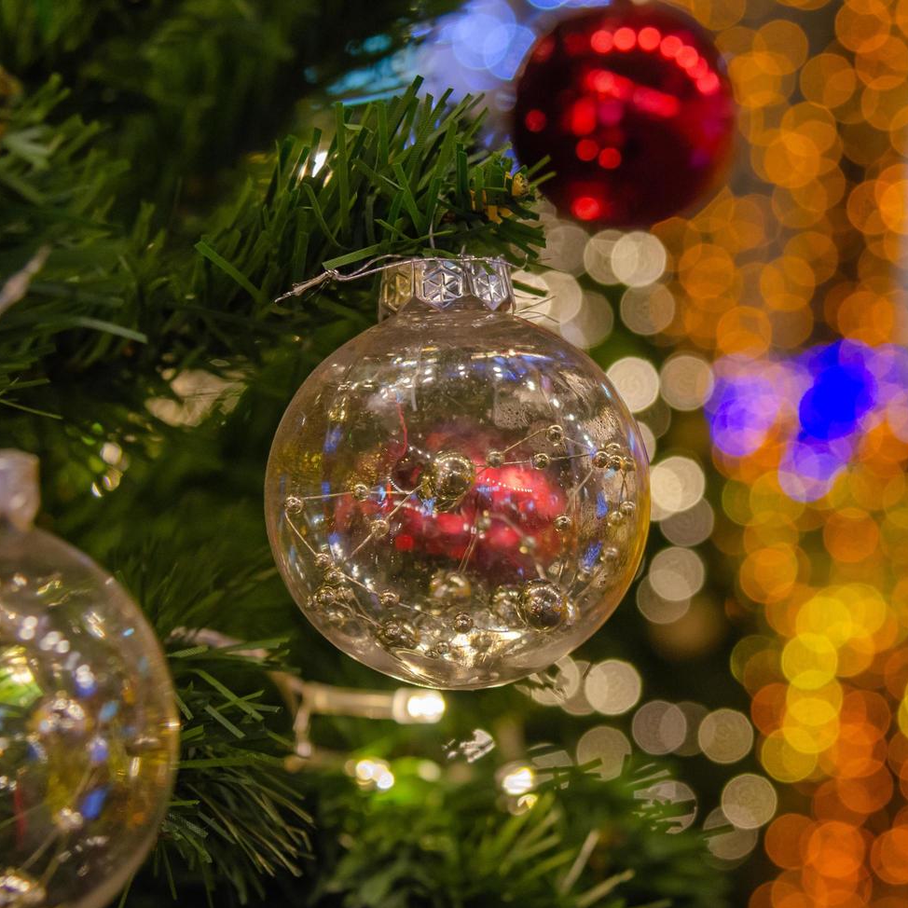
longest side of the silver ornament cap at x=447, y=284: 28 mm
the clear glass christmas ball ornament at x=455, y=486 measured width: 78 mm
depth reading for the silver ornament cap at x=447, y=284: 403 mm
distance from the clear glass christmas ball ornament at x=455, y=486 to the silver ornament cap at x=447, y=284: 53 mm
